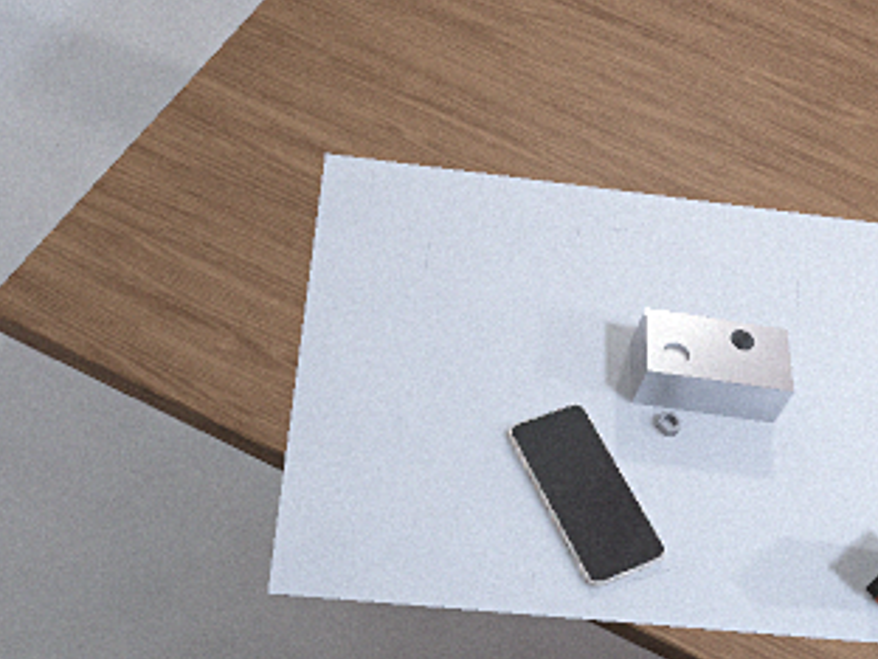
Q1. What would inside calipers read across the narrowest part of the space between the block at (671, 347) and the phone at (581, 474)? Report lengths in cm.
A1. 5 cm.

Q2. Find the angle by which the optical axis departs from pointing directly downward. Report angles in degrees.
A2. 35 deg.

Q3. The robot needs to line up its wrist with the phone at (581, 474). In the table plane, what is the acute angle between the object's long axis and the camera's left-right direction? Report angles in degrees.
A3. 65 deg.

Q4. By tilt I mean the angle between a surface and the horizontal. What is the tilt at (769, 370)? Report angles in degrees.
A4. 0 deg.

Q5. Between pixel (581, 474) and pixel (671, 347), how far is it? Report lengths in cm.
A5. 14 cm.

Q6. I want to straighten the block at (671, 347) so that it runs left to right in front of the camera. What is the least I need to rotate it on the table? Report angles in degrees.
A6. 5 deg.

